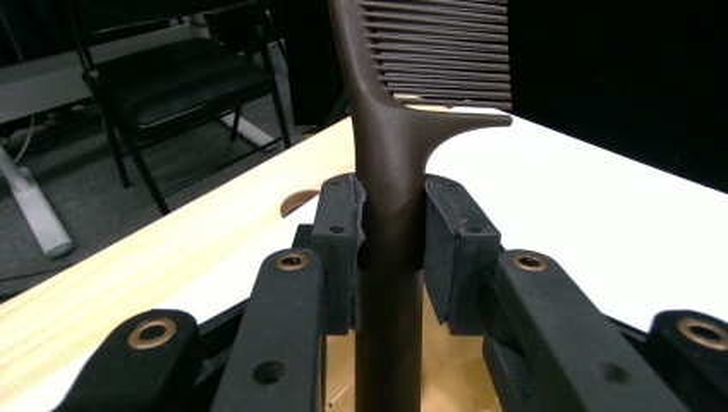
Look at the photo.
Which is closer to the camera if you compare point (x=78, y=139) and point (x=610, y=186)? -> point (x=610, y=186)
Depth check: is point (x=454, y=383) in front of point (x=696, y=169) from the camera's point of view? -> Yes
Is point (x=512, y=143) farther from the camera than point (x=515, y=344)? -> Yes
